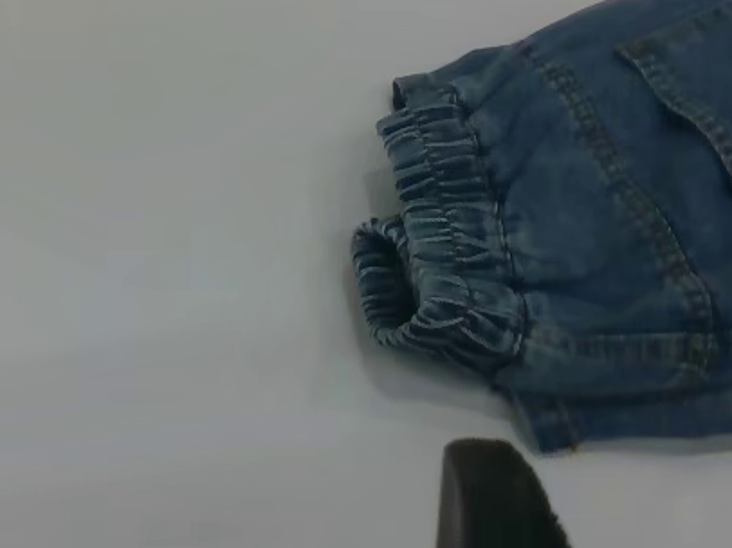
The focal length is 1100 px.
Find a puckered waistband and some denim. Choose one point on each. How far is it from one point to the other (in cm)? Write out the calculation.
Puckered waistband: pixel (440, 298), depth: about 48.0 cm
Denim: pixel (588, 251), depth: about 47.9 cm
Difference in the image plane: about 6.6 cm
Depth difference = 48.0 - 47.9 = 0.1 cm
Distance = sqrt(difference in the image plane^2 + depth difference^2) = sqrt(6.6^2 + 0.1^2) = 6.6 cm
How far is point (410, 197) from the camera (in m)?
0.514
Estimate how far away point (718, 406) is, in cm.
47.3
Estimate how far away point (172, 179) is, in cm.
56.8
